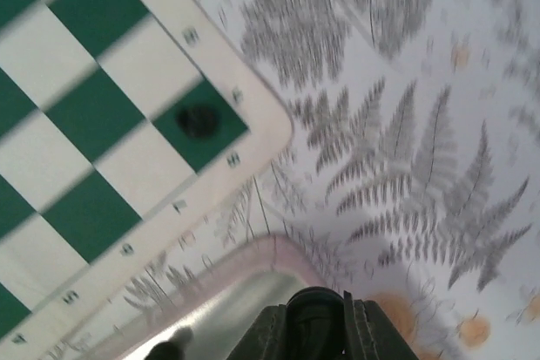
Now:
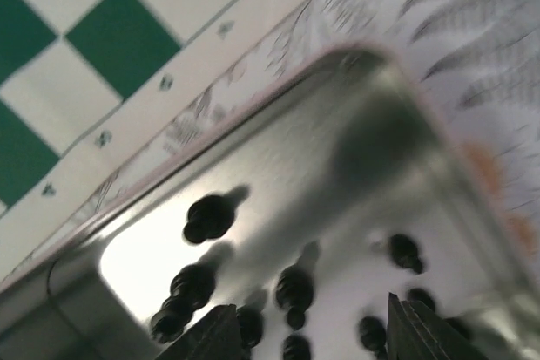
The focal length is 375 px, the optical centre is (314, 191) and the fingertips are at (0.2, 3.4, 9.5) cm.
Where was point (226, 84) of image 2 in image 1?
[179, 248]
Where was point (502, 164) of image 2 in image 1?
[416, 310]
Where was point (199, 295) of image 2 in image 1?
out of view
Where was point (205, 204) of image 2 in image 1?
[160, 353]
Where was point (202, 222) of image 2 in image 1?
out of view
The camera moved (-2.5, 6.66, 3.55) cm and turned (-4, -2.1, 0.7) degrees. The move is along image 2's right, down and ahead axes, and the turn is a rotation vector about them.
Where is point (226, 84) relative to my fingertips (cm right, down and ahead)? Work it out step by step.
Match in image 1: (179, 248)
Lens distortion: small
Without the rotation = (179, 248) rotated by (4, 2.1, -0.7) degrees = (196, 222)
Disparity in y = 222 − 84 = 138 px
Pixels from centre = 222 − 191 = 31 px
Depth = (focal length × move down − pixels from centre × move ahead) / disparity = (375 × 6.66 − 31 × 3.55) / 138 = (2497.5 − 110.05) / 138 = 2387.45 / 138 = 17.3 cm
Right of the camera = (x − centre x) × depth / focal length = (226 − 314) × 17.3 / 375 = -4.1 cm
Down from the camera = (y − centre y) × depth / focal length = (84 − 191) × 17.3 / 375 = -4.9 cm
From the fingertips = (right, down, depth) − fingertips = (-4.1, -4.9, 17.3) − (0.2, 3.4, 9.5) = (-4.3, -8.3, 7.8) cm
Between the fingers? no
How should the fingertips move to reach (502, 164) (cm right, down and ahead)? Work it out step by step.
Match in image 1: (416, 310)
Lens distortion: small
Without the rotation = (416, 310) rotated by (4, 2.1, -0.7) degrees = (430, 282)
Disparity in y = 282 − 164 = 118 px
Pixels from centre = 282 − 191 = 91 px
Depth = (focal length × move down − pixels from centre × move ahead) / disparity = (375 × 6.66 − 91 × 3.55) / 118 = (2497.5 − 323.05) / 118 = 2174.45 / 118 = 18.4 cm
Right of the camera = (x − centre x) × depth / focal length = (502 − 314) × 18.4 / 375 = 9.2 cm
Down from the camera = (y − centre y) × depth / focal length = (164 − 191) × 18.4 / 375 = -1.3 cm
From the fingertips = (right, down, depth) − fingertips = (9.2, -1.3, 18.4) − (0.2, 3.4, 9.5) = (9.0, -4.7, 8.9) cm
Between the fingers? no
